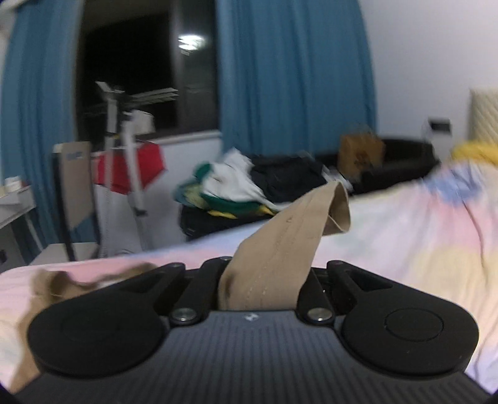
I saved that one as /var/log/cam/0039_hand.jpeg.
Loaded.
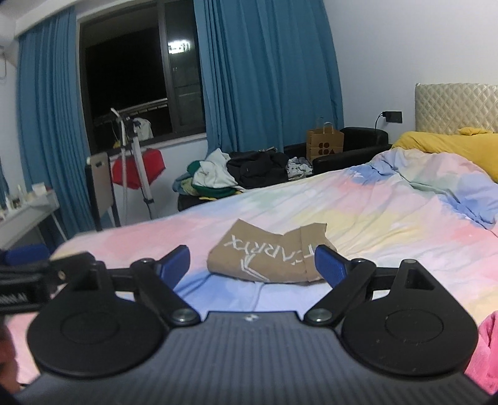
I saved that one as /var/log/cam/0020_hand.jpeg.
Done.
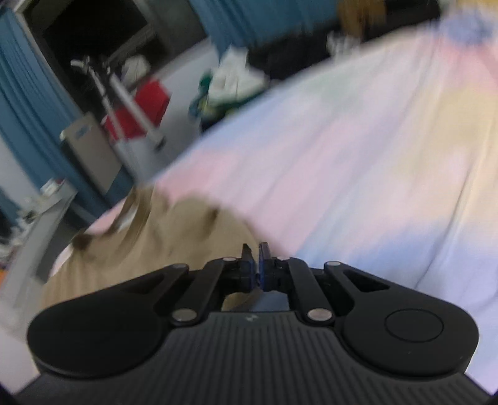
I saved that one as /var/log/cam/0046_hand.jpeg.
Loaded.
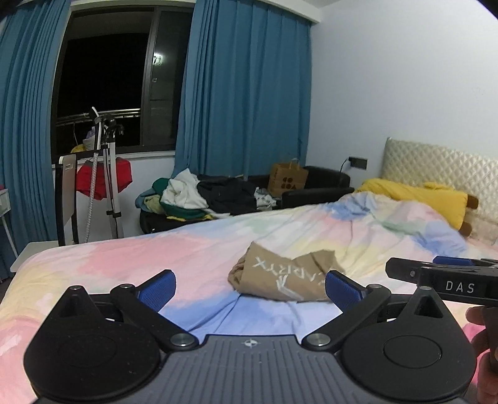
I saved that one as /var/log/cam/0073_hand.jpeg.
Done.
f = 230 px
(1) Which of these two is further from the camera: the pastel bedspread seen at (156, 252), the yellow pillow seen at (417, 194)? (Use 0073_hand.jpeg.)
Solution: the yellow pillow
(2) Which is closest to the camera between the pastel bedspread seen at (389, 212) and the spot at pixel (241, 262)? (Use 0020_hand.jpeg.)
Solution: the spot at pixel (241, 262)
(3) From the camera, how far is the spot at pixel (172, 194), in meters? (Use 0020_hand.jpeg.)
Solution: about 1.80 m
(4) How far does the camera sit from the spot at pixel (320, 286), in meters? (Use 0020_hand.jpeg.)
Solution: about 0.40 m
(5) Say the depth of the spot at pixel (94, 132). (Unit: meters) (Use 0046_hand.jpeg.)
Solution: about 0.88 m
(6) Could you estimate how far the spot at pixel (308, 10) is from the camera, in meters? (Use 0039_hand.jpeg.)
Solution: about 1.27 m
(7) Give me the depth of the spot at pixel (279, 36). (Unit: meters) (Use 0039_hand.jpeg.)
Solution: about 1.30 m
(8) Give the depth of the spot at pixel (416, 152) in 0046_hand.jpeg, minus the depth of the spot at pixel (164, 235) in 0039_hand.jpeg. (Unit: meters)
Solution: -1.27 m
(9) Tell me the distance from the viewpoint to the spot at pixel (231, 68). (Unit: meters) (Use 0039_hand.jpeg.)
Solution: about 1.25 m
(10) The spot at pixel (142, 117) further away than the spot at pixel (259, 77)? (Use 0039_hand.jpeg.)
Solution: yes
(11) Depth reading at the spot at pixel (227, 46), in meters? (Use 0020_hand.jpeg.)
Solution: about 1.54 m
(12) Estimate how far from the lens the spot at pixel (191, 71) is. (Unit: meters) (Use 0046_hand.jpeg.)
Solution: about 1.27 m
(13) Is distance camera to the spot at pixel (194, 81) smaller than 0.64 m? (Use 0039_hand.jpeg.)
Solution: no
